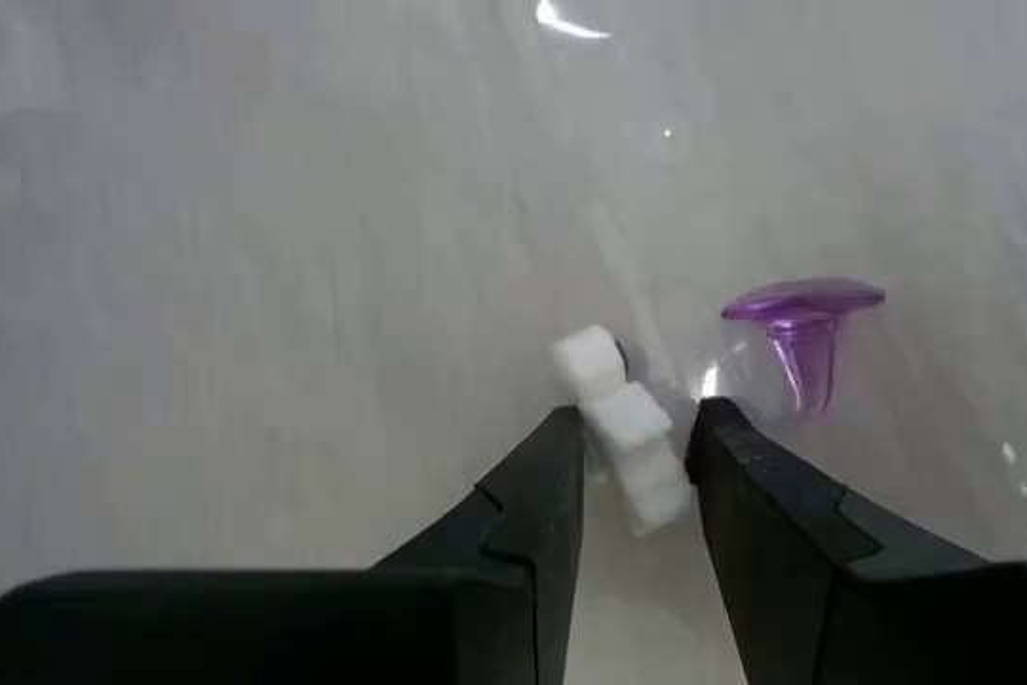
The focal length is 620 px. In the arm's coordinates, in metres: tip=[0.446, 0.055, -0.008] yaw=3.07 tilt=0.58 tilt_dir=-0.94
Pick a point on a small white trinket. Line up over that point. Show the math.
Small white trinket: at (628, 436)
Where the gripper would land: (657, 443)
Error right in the picture ≈ 0.000 m
Error up in the picture ≈ 0.003 m
Picture right, in the arm's axes = (cos(yaw), sin(yaw)) = (cos(3.07), sin(3.07)) = (-0.997, 0.072)
Picture up, in the arm's axes = (-sin(yaw), cos(yaw)) = (-0.072, -0.997)
Move = error right × picture right + error up × picture up = 0.000 × (-0.997, 0.072) + 0.003 × (-0.072, -0.997) = (0.000, -0.003) m
Target = tip + move = (0.446, 0.055) + (0.000, -0.003) = (0.446, 0.052) m
Length of the move = √(0.000² + (-0.003)²) = 0.003 m
Lined up already (within 0.02 m)? 0.003 < 0.02, so yes
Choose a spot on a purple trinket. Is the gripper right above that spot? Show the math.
Purple trinket: at (805, 328)
Where the gripper would land: (657, 443)
Error right in the picture ≈ 0.027 m
Error up in the picture ≈ 0.019 m
Picture right, in the arm's axes = (cos(yaw), sin(yaw)) = (cos(3.07), sin(3.07)) = (-0.997, 0.072)
Picture up, in the arm's axes = (-sin(yaw), cos(yaw)) = (-0.072, -0.997)
Move = error right × picture right + error up × picture up = 0.027 × (-0.997, 0.072) + 0.019 × (-0.072, -0.997) = (-0.028, -0.017) m
Target = tip + move = (0.446, 0.055) + (-0.028, -0.017) = (0.418, 0.038) m
Length of the move = √((-0.028)² + (-0.017)²) = 0.033 m
Lined up (within 0.02 m)? 0.033 ≥ 0.02, so no
